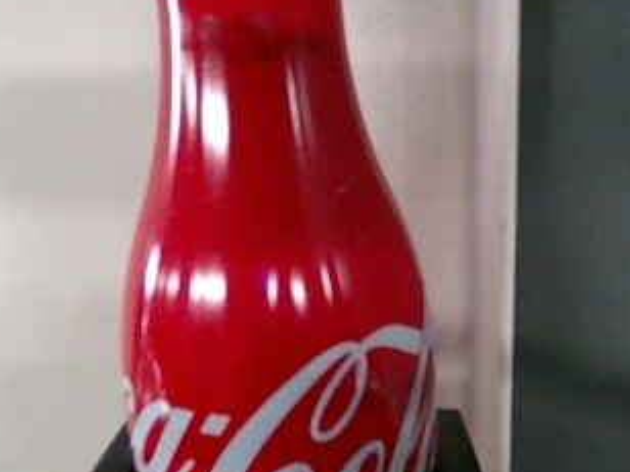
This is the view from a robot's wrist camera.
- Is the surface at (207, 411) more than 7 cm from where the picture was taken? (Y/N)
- Y
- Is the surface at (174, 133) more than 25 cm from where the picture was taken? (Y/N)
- N
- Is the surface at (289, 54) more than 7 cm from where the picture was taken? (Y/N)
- Y
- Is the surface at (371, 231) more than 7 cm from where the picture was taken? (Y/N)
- Y
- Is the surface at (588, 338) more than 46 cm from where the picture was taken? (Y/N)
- N
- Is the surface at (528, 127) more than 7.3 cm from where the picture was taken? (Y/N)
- Y
